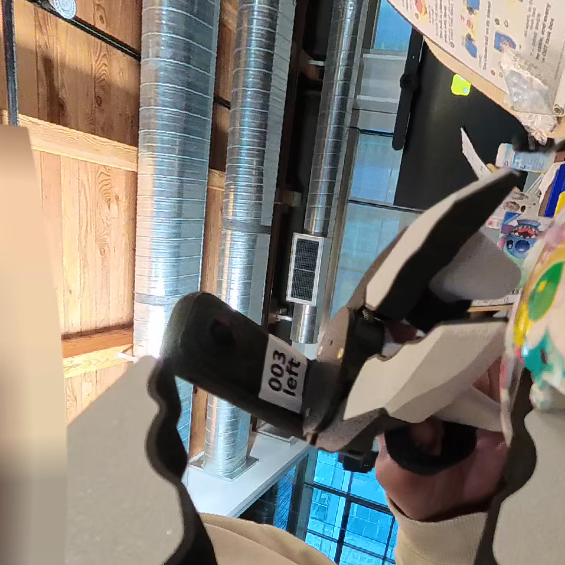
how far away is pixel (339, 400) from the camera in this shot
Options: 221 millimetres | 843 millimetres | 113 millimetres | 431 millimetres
221 millimetres

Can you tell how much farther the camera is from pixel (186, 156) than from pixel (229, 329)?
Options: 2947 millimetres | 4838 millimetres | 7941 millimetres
2947 millimetres

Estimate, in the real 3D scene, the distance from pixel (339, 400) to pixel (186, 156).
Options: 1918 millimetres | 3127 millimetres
3127 millimetres

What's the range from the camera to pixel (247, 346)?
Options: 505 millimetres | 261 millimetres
261 millimetres

